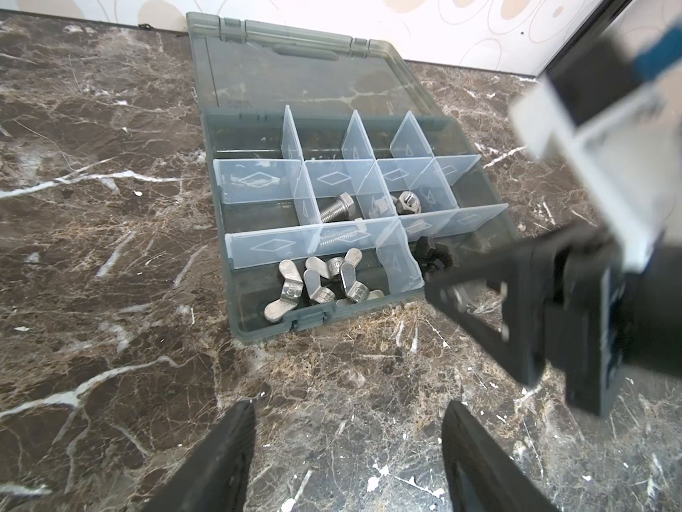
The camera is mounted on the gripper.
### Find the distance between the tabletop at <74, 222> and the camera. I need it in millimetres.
Roughly 236 mm.

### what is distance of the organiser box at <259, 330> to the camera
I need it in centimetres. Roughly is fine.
Roughly 20 cm.

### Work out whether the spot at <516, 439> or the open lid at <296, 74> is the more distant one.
The open lid at <296, 74>.

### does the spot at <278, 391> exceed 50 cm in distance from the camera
No.

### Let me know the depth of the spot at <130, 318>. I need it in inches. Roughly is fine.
Roughly 9 in.

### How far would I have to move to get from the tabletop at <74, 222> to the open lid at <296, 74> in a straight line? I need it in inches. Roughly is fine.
Roughly 12 in.

